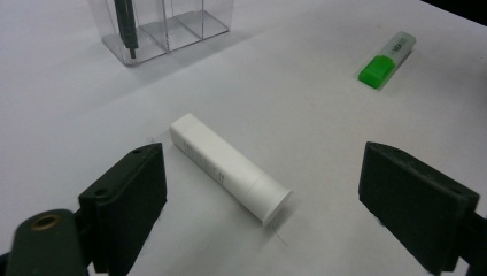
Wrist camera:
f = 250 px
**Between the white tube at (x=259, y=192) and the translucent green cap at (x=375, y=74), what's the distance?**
around 18.6 centimetres

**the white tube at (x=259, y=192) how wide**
around 2.3 centimetres

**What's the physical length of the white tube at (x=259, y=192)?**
around 8.7 centimetres

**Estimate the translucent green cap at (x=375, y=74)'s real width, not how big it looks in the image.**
around 2.3 centimetres

